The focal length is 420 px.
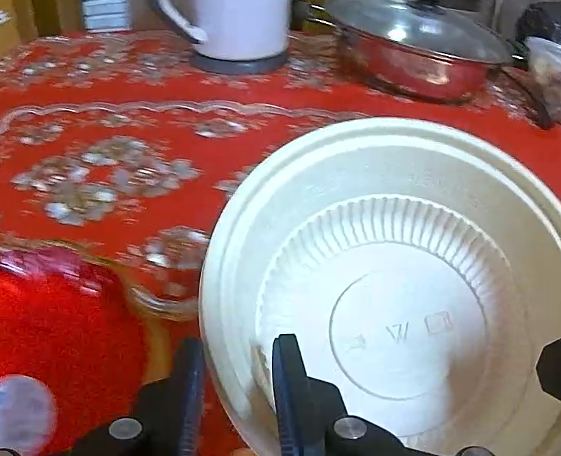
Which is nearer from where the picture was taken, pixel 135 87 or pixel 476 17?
pixel 135 87

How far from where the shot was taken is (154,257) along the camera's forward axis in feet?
0.962

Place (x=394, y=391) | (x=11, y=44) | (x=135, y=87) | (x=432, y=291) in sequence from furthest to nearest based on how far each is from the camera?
(x=11, y=44), (x=135, y=87), (x=432, y=291), (x=394, y=391)

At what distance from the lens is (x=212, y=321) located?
0.383ft

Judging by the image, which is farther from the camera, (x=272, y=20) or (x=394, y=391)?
(x=272, y=20)

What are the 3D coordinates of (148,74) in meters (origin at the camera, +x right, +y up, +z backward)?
(-0.171, 0.204, -0.513)

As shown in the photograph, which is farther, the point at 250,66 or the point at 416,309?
the point at 250,66

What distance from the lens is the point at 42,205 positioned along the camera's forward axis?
0.325 metres

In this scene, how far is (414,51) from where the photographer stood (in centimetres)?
43.6

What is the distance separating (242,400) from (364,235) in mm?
87

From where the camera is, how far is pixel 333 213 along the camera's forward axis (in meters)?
0.166

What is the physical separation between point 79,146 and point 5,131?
0.123 metres

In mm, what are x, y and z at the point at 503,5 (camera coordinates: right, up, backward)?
(621, 603, -921)

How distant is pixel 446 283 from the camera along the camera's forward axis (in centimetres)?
16.7

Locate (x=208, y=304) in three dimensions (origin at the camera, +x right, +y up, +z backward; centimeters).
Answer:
(-2.1, -2.2, -11.9)

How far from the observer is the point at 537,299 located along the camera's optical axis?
146mm

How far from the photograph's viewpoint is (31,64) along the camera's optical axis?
0.560 meters

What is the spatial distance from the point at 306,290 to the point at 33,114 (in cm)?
44.5

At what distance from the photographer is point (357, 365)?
14.8 cm

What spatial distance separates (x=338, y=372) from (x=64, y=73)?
0.573 m

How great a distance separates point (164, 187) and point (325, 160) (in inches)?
8.87

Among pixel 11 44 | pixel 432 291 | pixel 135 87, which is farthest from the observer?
pixel 11 44

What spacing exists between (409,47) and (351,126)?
0.340m
